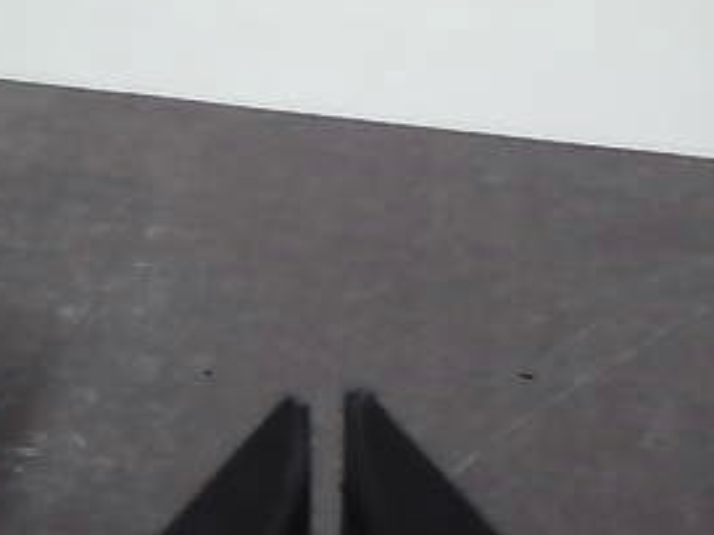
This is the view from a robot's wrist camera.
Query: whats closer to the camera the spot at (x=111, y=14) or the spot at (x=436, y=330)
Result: the spot at (x=436, y=330)
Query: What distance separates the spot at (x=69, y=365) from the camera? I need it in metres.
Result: 0.454 m
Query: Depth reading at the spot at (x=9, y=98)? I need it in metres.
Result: 0.714 m
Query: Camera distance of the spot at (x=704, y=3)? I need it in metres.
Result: 0.699 m
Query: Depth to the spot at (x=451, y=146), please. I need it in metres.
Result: 0.720 m
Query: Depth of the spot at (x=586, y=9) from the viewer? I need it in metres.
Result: 0.705 m
